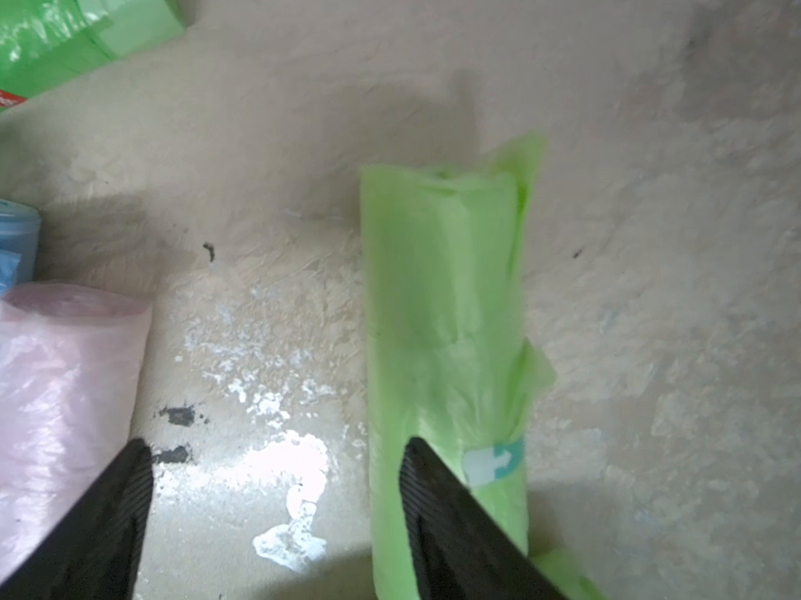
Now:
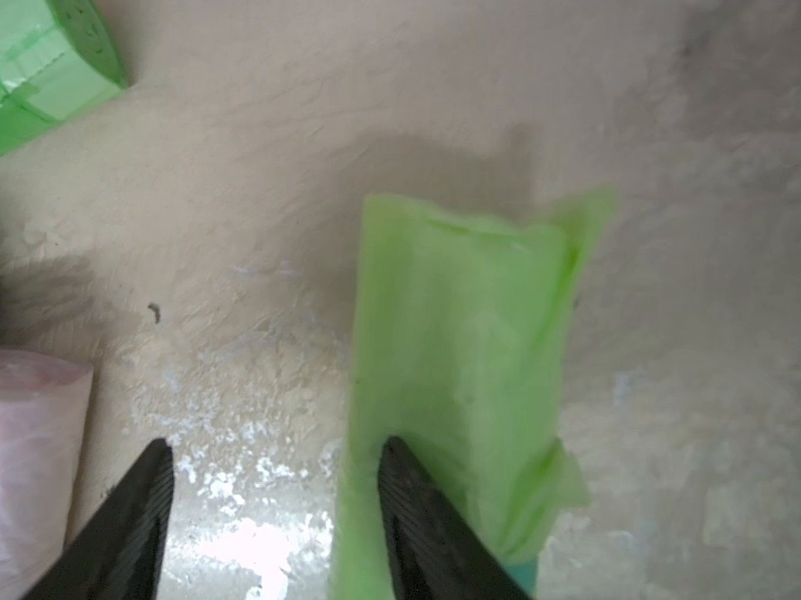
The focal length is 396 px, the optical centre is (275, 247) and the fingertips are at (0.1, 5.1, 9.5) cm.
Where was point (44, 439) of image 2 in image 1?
[125, 362]
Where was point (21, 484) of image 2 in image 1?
[105, 401]
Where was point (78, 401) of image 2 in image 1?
[145, 329]
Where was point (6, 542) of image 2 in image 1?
[92, 451]
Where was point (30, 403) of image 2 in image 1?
[113, 329]
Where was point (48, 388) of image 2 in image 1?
[120, 317]
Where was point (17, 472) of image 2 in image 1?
[103, 390]
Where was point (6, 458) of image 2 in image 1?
[95, 377]
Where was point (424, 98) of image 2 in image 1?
[471, 65]
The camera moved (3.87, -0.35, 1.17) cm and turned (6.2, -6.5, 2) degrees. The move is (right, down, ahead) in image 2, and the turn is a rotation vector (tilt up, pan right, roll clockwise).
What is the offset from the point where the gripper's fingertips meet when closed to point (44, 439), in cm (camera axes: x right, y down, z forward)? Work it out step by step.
In image 1: (125, 362)
Lens distortion: small
Without the rotation = (125, 362) rotated by (-6.2, 6.5, -2) degrees = (175, 410)
Shift in x = 175 − 44 = 131 px
Pixels from centre = 175 − 275 = -100 px
Depth = (focal length × move right − pixels from centre × move ahead) / shift = (396 × 3.87 − (-100) × 1.17) / 131 = (1532.52 − (-117)) / 131 = 1649.52 / 131 = 12.6 cm
Right of the camera ≈ -7.4 cm
Down from the camera ≈ 5.7 cm
From the fingertips = (right, down, depth) − fingertips = (-7.4, 5.7, 12.6) − (0.1, 5.1, 9.5) = (-7.5, 0.6, 3.1) cm
Would the fingertips close on that exact spot? no
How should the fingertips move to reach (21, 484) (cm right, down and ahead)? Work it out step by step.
In image 1: (105, 401)
Lens distortion: small
Without the rotation = (105, 401) rotated by (-6.2, 6.5, -2) degrees = (155, 450)
Shift in x = 155 − 21 = 134 px
Pixels from centre = 155 − 275 = -120 px
Depth = (focal length × move right − pixels from centre × move ahead) / shift = (396 × 3.87 − (-120) × 1.17) / 134 = (1532.52 − (-140.4)) / 134 = 1672.92 / 134 = 12.5 cm
Right of the camera ≈ -8.0 cm
Down from the camera ≈ 7.0 cm
From the fingertips = (right, down, depth) − fingertips = (-8.0, 7.0, 12.5) − (0.1, 5.1, 9.5) = (-8.1, 1.9, 3.0) cm
Would the fingertips close on that exact spot? no
